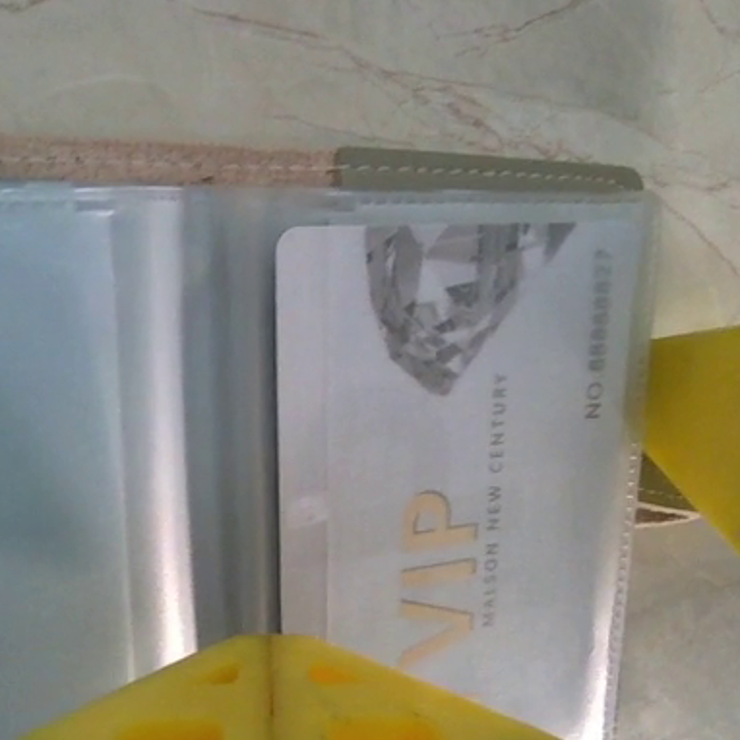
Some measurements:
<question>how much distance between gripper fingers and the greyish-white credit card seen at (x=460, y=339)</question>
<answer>About 50 mm straight-line.</answer>
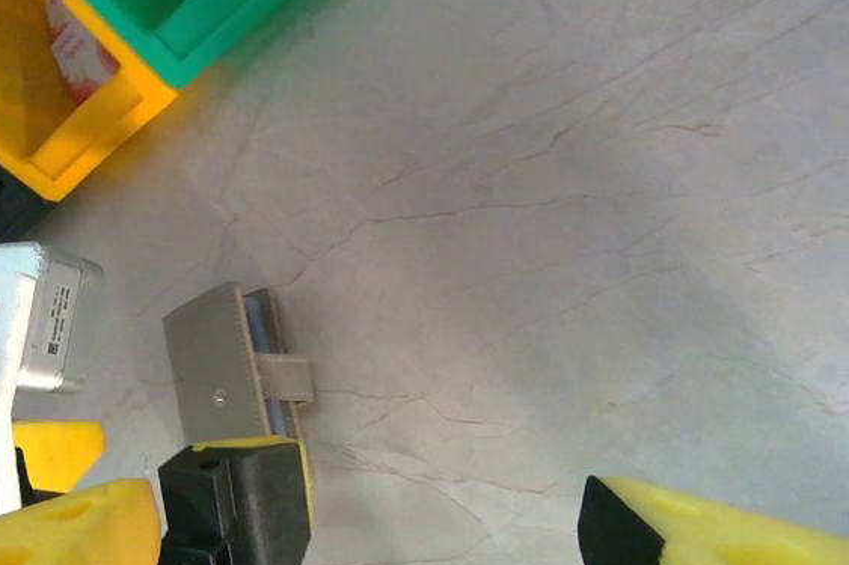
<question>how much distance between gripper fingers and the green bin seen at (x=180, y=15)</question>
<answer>About 273 mm straight-line.</answer>
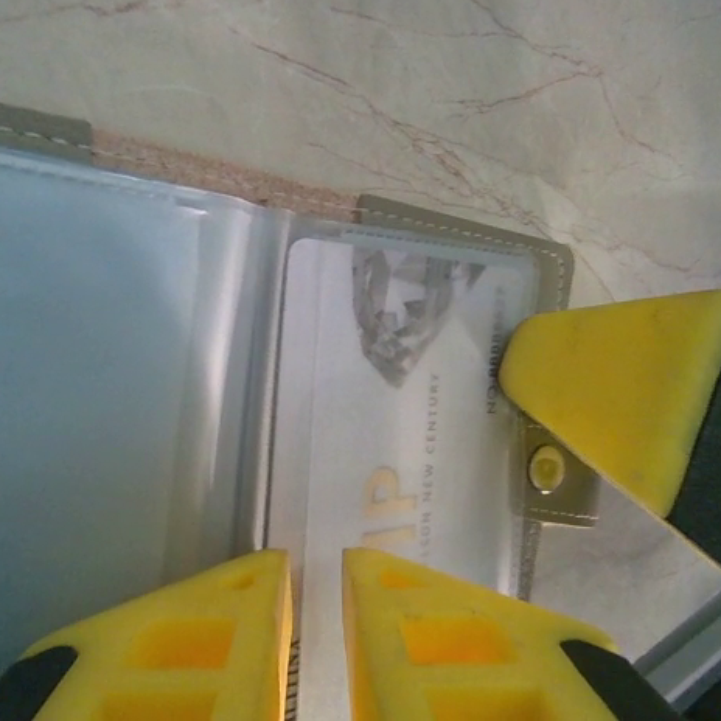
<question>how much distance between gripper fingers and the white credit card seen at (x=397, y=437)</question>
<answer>About 27 mm straight-line.</answer>
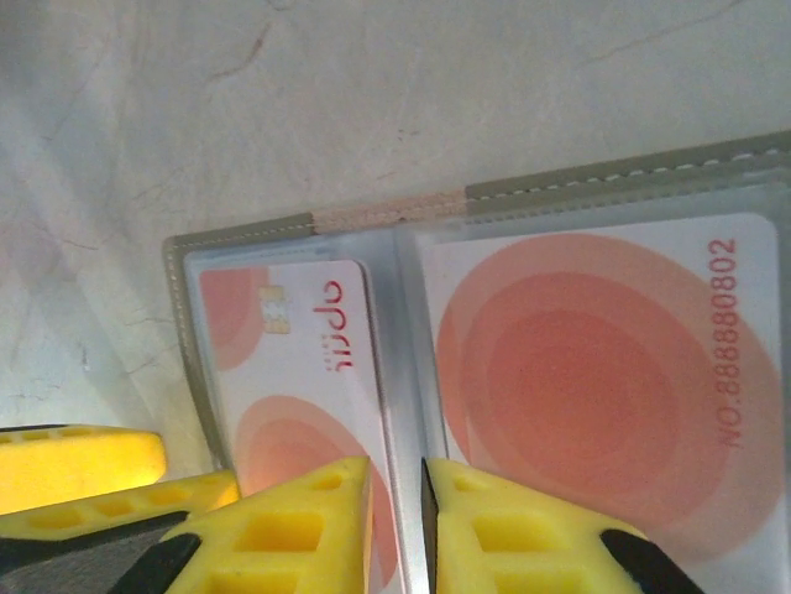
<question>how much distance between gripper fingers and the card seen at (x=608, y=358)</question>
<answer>About 45 mm straight-line.</answer>
